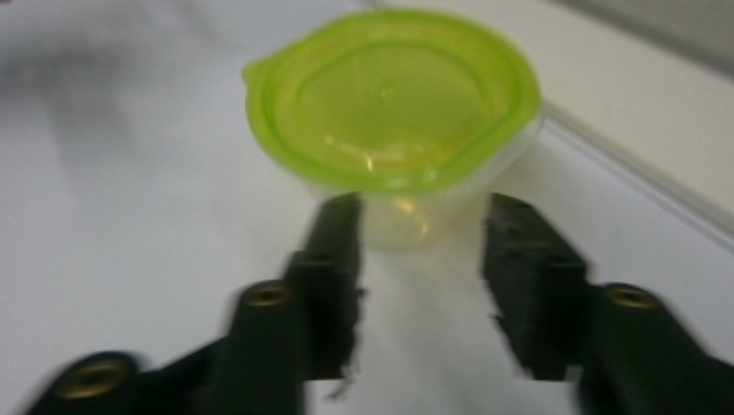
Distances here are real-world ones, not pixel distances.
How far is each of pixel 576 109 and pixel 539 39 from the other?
63mm

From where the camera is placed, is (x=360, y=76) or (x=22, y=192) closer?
(x=360, y=76)

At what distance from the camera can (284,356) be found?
0.198 ft

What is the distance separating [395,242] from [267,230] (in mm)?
61

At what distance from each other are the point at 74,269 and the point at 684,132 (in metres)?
0.290

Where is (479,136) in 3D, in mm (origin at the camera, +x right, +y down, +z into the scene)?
(37, -23, 136)

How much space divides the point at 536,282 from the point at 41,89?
350 mm

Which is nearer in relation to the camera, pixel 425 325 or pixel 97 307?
pixel 425 325

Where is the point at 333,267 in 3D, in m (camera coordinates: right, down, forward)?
(-0.006, 0.011, 0.077)

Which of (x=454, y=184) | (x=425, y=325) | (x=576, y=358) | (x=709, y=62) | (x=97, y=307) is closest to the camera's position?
(x=576, y=358)

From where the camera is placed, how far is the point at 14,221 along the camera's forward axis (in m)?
0.221

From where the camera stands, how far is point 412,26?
0.178 m

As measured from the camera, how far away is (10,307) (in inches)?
7.44

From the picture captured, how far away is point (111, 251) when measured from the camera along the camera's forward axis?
0.663 ft

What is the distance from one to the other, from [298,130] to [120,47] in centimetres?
24.3

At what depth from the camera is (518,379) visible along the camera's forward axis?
0.146 m

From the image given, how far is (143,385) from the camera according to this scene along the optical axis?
0.060 metres

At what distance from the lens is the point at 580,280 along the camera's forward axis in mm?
73

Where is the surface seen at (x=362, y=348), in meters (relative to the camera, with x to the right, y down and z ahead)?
(-0.002, 0.054, 0.160)

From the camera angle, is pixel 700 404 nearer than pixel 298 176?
Yes

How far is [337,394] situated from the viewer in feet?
0.493

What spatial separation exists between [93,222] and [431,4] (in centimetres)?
24.2

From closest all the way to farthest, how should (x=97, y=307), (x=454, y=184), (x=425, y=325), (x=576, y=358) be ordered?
(x=576, y=358) → (x=454, y=184) → (x=425, y=325) → (x=97, y=307)
